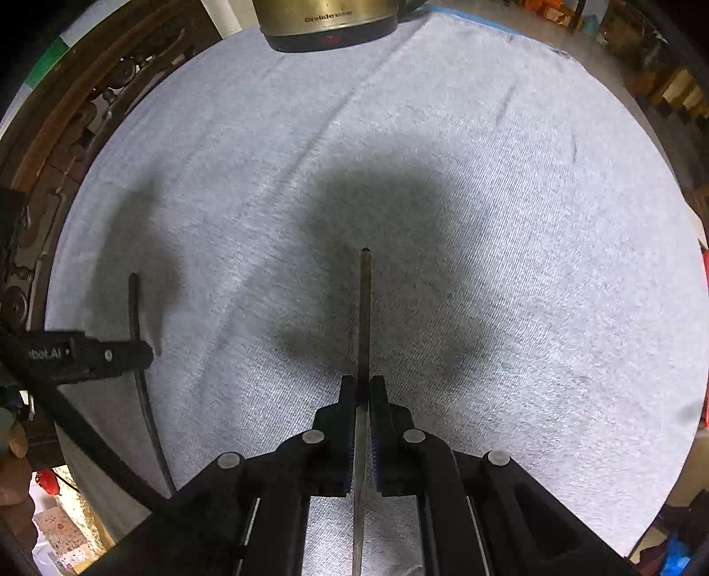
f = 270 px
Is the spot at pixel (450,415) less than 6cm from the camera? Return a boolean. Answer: false
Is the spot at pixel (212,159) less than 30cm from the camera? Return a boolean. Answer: true
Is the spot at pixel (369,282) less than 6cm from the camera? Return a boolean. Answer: false
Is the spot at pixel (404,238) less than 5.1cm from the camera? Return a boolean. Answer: false
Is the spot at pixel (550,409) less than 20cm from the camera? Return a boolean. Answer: true
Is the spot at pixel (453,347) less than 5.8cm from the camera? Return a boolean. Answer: false
